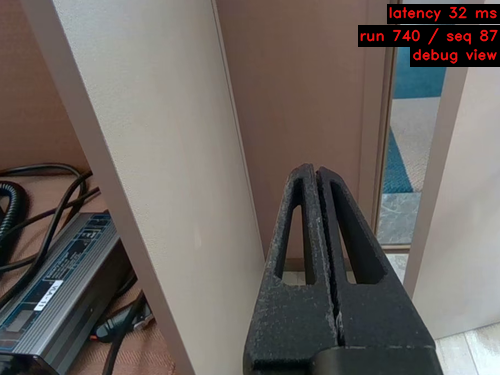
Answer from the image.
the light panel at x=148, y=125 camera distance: 348 millimetres
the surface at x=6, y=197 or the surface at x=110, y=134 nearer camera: the surface at x=110, y=134
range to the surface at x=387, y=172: 1307 millimetres
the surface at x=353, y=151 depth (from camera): 782 millimetres
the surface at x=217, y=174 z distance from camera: 561 millimetres
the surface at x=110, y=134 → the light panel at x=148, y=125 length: 67 millimetres
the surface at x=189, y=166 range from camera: 445 millimetres
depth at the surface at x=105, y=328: 428 millimetres
